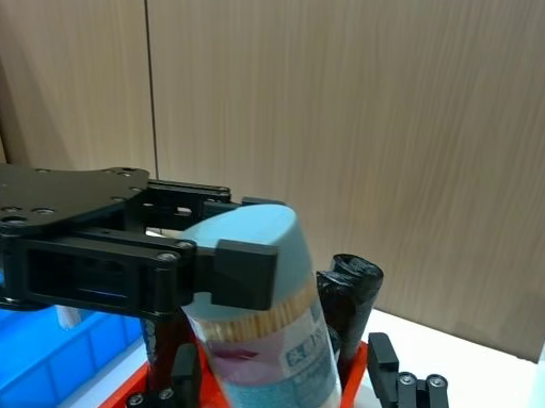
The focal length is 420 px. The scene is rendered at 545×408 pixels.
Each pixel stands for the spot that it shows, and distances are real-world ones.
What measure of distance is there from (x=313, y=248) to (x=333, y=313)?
0.778ft

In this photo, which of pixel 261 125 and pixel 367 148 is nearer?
pixel 367 148

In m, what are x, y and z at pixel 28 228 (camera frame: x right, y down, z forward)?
(-0.066, 0.007, 0.112)

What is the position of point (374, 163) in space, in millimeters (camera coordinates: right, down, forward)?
(124, -49, 511)

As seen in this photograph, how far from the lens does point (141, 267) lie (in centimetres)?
11.1

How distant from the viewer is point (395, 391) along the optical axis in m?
0.14

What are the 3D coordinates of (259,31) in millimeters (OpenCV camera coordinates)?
(-16, -214, 528)

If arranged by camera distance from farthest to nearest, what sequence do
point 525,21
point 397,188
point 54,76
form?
point 54,76 > point 397,188 > point 525,21

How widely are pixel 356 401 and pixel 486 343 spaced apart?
0.662 ft

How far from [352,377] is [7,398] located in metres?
0.29

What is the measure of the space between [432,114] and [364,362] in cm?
27.4

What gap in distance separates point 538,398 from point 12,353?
52.9 centimetres

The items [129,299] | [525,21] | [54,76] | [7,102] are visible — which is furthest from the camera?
[7,102]

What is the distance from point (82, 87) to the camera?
2.314ft

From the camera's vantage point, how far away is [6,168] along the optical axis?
162mm

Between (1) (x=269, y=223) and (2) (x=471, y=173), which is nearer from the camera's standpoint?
(1) (x=269, y=223)

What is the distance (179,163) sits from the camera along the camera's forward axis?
2.164 ft

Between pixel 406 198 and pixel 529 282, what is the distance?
0.17m

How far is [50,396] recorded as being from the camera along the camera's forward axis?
15.24 inches

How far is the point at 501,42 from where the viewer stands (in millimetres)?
410

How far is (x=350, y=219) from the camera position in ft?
1.81

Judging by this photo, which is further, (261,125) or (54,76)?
(54,76)

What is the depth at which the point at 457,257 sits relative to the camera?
499 millimetres
